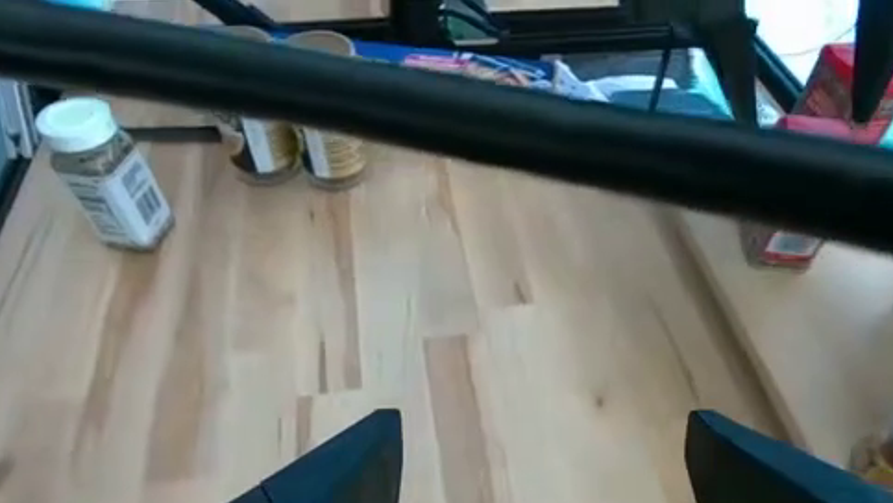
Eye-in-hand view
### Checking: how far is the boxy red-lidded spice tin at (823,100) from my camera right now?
about 45.7cm

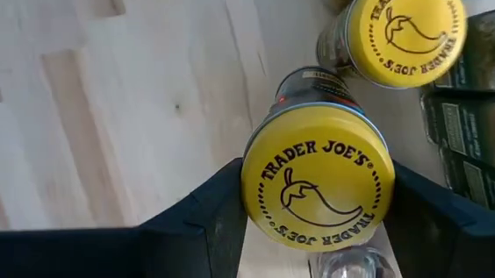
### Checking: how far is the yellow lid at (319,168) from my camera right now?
about 8.3cm

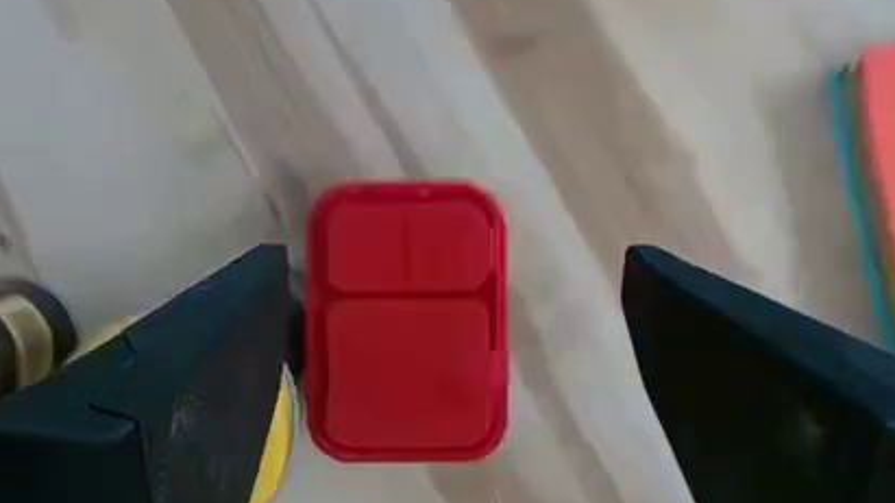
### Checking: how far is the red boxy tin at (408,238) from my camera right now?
about 16.6cm

